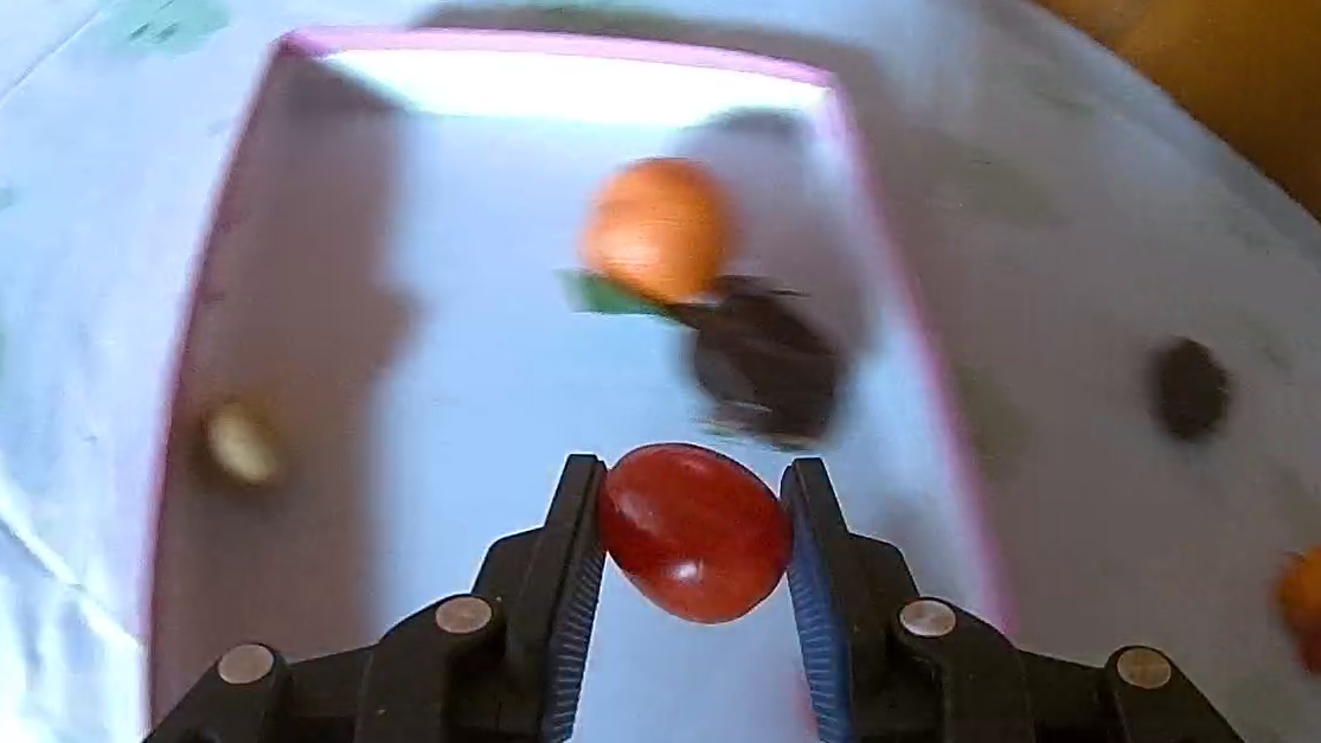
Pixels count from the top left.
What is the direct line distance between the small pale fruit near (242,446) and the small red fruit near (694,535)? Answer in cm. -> Roughly 10.4 centimeters in a straight line.
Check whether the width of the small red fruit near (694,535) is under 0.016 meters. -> no
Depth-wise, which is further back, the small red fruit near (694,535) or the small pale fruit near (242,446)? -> The small pale fruit.
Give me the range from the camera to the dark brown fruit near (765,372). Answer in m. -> The dark brown fruit near (765,372) sits about 0.169 meters away.
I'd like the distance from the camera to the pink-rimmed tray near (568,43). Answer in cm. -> I'd estimate 22.6 centimeters.
